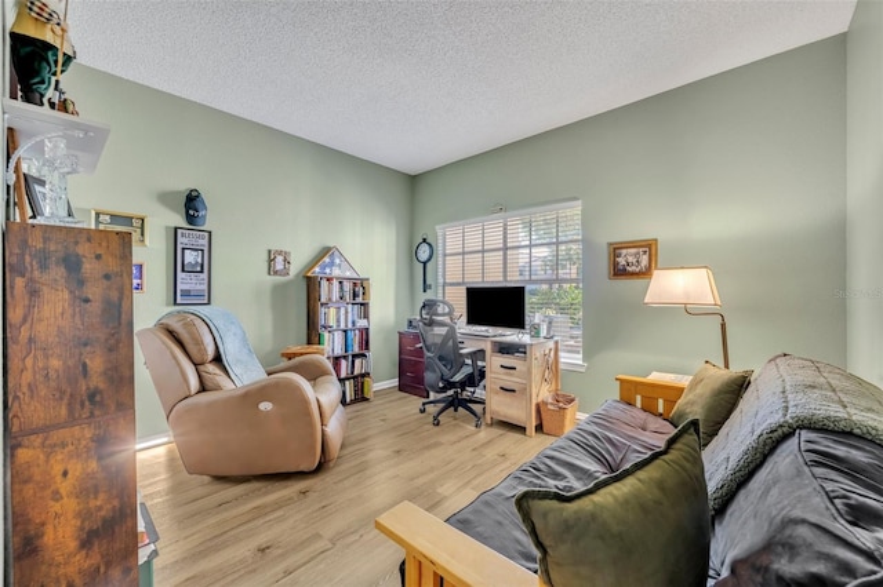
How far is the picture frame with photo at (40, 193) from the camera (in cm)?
103.6
